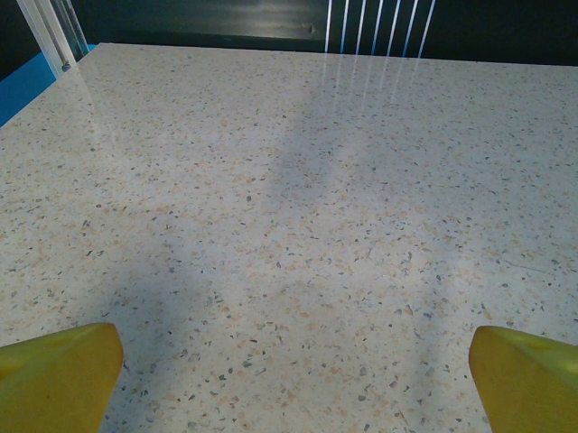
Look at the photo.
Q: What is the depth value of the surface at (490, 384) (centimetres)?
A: 8.5cm.
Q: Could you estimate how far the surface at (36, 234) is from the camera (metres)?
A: 0.214m.
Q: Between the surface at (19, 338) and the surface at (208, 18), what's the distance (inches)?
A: 15.0in.
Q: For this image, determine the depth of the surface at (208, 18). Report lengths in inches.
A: 16.1in.
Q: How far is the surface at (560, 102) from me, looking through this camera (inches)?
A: 13.1in.
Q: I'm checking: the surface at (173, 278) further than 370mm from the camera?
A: Nope.
